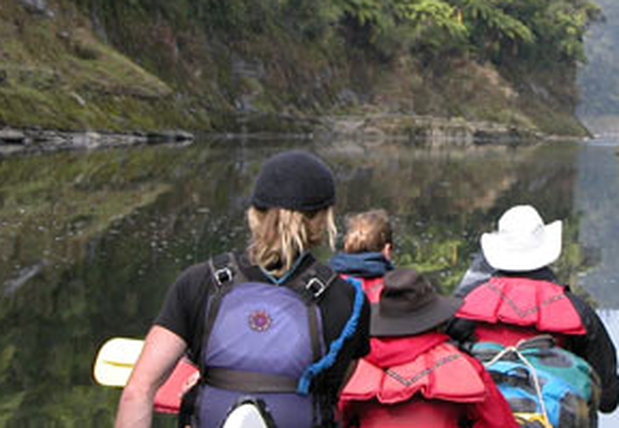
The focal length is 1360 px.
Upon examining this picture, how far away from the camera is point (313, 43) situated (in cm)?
7258

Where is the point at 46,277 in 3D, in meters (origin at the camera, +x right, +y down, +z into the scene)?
(-2.81, 0.68, 14.65)

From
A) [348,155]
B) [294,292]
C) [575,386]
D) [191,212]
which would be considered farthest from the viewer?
[348,155]

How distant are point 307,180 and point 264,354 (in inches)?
23.3

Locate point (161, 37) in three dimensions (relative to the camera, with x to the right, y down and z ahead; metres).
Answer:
(-6.10, -7.31, 56.88)

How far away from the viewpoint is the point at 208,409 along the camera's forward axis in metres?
4.59

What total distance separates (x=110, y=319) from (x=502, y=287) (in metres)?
5.79

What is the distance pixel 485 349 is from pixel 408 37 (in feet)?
241

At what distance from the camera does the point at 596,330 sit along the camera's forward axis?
7.40 m

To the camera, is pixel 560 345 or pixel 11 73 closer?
pixel 560 345

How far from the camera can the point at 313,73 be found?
71011 mm

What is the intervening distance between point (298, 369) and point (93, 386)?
18.6 feet

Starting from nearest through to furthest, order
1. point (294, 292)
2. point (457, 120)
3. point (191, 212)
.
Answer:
point (294, 292) < point (191, 212) < point (457, 120)

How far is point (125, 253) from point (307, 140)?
4331cm

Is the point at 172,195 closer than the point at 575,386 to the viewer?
No

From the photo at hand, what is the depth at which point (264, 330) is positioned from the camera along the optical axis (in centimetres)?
448

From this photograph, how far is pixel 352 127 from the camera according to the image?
69372mm

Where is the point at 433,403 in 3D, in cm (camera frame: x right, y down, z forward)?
(50, 77, 548)

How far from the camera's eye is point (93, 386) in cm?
994

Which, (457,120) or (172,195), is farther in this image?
(457,120)

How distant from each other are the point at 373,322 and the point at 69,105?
120ft

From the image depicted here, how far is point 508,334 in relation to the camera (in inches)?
289

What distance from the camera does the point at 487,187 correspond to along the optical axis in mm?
31137
